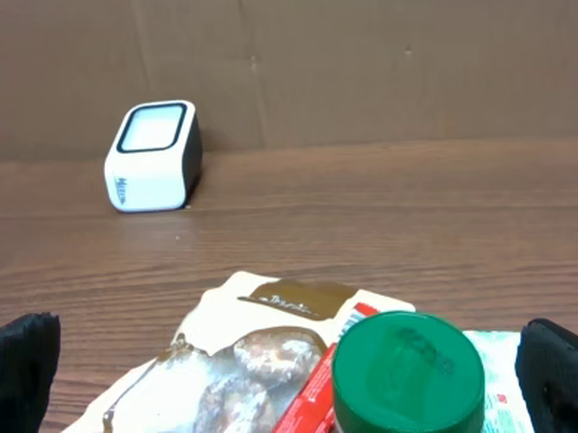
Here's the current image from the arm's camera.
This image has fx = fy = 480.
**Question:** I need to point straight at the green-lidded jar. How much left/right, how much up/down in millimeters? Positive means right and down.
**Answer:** (51, 94)

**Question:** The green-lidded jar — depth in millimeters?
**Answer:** 209

